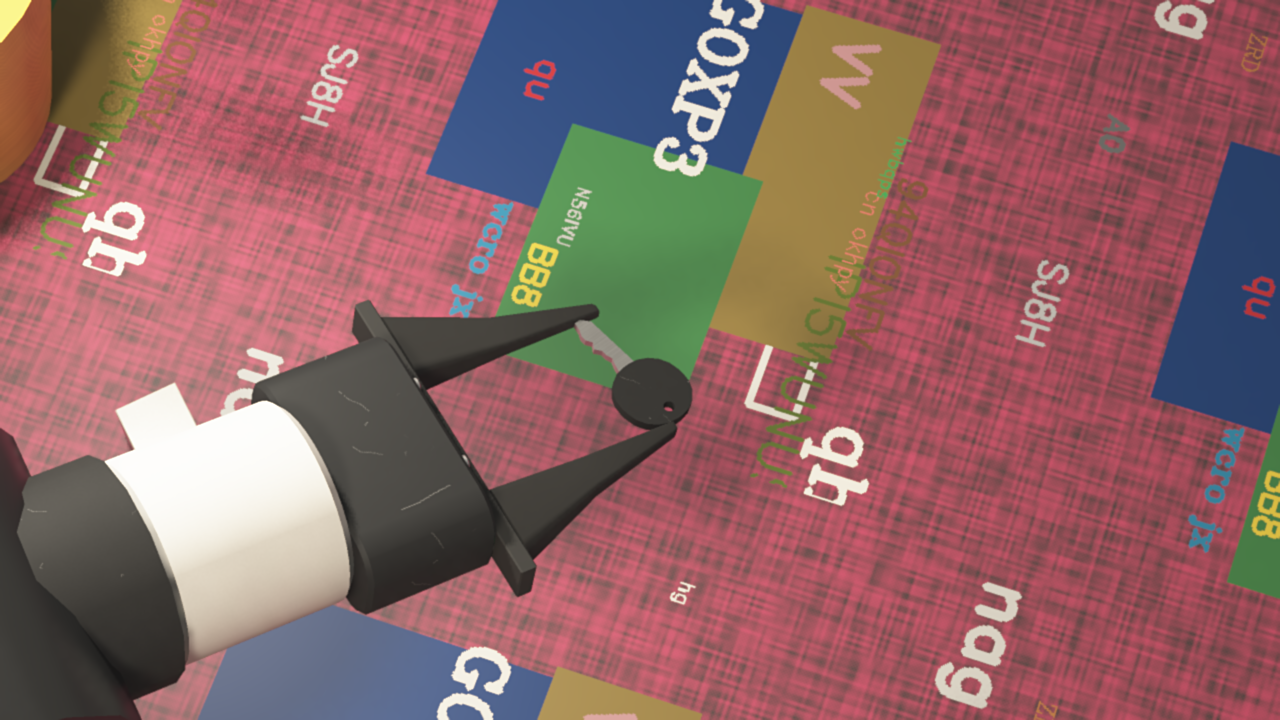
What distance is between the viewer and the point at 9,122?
4.508 feet

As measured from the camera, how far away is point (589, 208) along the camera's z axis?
1.412m

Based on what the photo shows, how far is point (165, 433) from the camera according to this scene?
1346mm

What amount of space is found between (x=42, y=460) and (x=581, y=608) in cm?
22.4

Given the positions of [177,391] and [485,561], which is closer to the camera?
[485,561]

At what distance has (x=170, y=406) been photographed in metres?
1.351

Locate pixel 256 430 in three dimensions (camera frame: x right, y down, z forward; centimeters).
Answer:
(-12.3, 2.3, 110.4)

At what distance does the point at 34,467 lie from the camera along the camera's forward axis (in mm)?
1369

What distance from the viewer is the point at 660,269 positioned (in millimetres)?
1400

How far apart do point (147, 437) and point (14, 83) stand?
0.148 meters

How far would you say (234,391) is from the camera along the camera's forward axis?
1.381 m

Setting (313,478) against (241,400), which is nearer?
(313,478)

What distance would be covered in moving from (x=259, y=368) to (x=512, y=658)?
16.1 cm

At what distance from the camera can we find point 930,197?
141.2 centimetres

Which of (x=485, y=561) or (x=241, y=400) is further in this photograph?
(x=241, y=400)

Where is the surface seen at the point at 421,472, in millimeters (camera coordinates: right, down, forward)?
(-71, 37, 1120)

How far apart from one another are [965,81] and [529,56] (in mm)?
182
